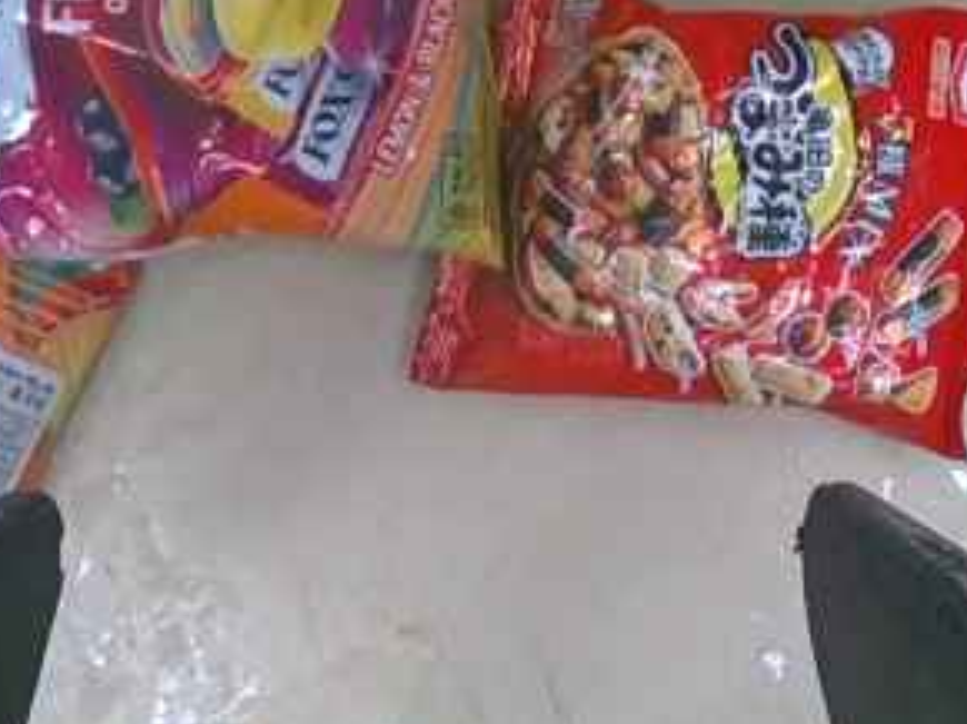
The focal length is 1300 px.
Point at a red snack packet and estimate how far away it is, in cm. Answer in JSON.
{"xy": [755, 201], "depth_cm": 30.9}
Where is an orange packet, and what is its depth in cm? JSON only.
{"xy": [131, 1], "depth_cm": 28.8}
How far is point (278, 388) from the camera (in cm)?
32.8
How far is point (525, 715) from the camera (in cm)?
33.1
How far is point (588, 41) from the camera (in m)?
0.310
